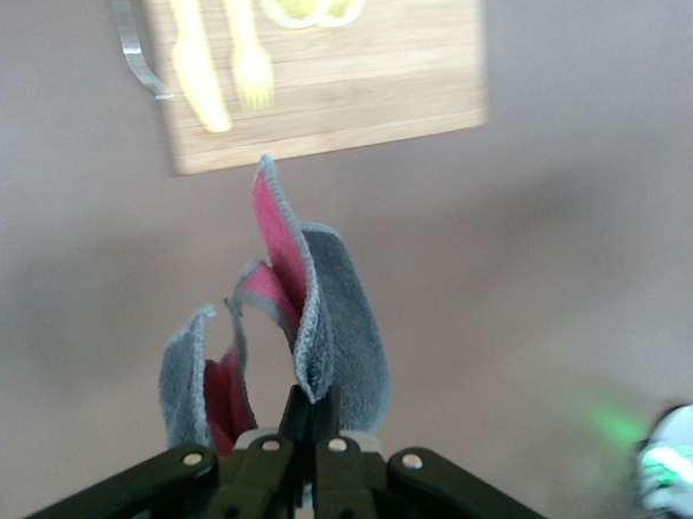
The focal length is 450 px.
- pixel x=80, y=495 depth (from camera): 3.8 inches
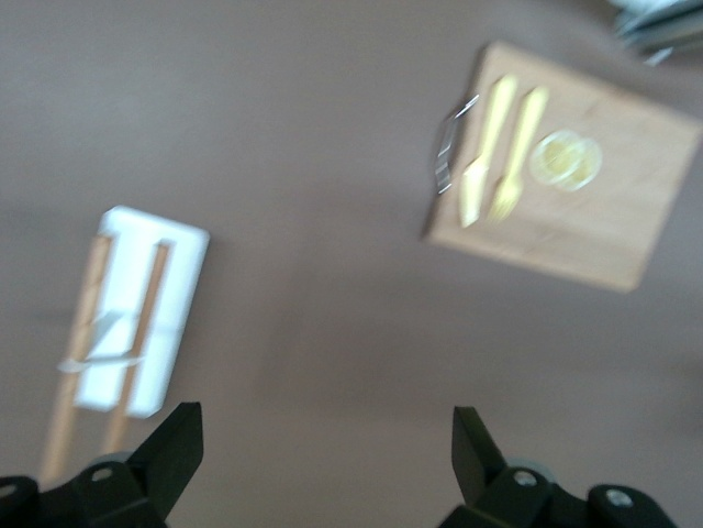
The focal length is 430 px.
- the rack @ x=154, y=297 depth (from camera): 15.6 inches
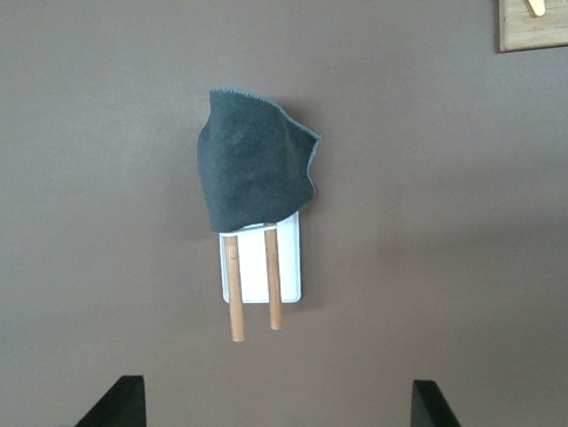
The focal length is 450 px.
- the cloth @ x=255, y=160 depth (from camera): 18.7 inches
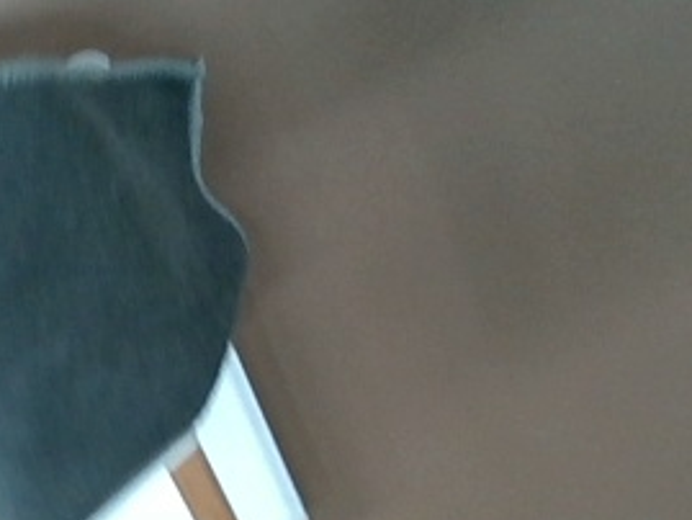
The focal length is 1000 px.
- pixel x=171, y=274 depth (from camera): 12.8 inches
